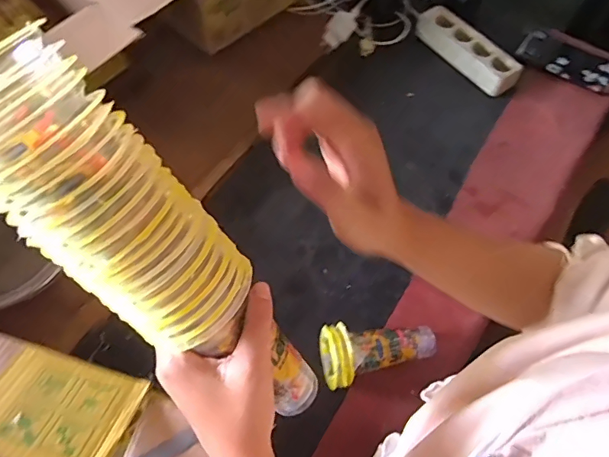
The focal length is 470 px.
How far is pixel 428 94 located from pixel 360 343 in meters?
0.448

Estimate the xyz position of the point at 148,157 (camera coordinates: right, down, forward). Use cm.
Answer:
(-8.2, -3.8, 24.6)

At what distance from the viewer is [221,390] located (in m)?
0.276

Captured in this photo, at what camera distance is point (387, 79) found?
80.0cm

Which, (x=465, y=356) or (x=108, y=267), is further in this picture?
(x=465, y=356)

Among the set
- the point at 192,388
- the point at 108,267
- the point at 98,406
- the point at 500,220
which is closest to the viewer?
the point at 108,267

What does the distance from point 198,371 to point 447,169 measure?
560 millimetres

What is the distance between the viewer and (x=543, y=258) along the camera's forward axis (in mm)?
373

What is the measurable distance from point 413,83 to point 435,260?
1.736ft

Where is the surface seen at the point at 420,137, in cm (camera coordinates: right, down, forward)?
(19.3, -15.0, 76.8)

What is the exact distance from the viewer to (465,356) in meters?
0.592

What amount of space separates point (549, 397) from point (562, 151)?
588 millimetres

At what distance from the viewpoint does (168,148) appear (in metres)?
0.884

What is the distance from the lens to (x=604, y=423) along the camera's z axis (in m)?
0.236

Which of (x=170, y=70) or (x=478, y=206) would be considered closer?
(x=478, y=206)

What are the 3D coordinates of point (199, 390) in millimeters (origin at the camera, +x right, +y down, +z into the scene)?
(-62, 95, 275)

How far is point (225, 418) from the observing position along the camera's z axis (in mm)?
271

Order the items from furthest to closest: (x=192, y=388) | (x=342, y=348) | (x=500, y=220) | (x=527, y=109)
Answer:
(x=527, y=109), (x=500, y=220), (x=342, y=348), (x=192, y=388)

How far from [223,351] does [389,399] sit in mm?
375

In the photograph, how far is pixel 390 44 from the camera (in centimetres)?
84.0

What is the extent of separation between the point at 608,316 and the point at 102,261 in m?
0.292

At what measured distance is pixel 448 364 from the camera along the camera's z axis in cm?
59.5

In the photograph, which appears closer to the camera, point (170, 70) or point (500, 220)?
point (500, 220)
